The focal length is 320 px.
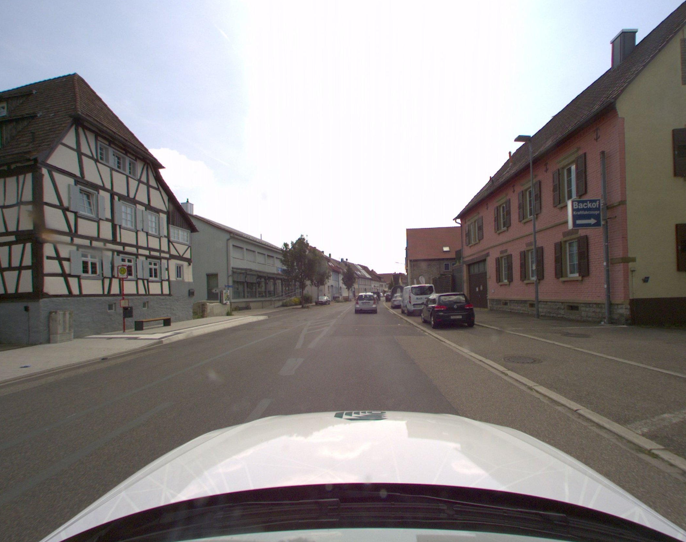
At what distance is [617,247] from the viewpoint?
1031 centimetres

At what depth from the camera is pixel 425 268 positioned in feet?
175

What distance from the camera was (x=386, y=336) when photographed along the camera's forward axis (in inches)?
432

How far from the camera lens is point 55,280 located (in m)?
12.4

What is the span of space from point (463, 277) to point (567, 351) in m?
18.3

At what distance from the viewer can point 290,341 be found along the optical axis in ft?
33.3

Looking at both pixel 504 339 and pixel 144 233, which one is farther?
pixel 144 233

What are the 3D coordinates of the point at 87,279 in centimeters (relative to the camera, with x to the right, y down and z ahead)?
(-1069, 38, 1375)

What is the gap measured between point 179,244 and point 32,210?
8434mm

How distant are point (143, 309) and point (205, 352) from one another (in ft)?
33.7

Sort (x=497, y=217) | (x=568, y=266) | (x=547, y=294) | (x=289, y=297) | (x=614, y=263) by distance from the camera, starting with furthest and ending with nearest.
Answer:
(x=289, y=297), (x=497, y=217), (x=547, y=294), (x=568, y=266), (x=614, y=263)

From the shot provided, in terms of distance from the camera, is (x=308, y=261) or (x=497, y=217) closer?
(x=497, y=217)

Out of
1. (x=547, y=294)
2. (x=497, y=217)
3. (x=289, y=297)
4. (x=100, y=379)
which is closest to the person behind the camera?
(x=100, y=379)

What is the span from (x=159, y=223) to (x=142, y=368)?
1352 cm

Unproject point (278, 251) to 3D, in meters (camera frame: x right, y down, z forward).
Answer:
(-9.08, -2.63, 45.45)

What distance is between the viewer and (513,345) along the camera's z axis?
826 cm

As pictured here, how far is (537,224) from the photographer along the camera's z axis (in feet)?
49.2

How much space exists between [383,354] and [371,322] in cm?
920

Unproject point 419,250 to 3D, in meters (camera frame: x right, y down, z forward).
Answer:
(13.44, -3.48, 54.84)

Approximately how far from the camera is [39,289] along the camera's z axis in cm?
1195

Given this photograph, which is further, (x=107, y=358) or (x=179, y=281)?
(x=179, y=281)

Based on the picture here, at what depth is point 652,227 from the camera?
10070 mm

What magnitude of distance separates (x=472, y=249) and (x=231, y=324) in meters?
17.4
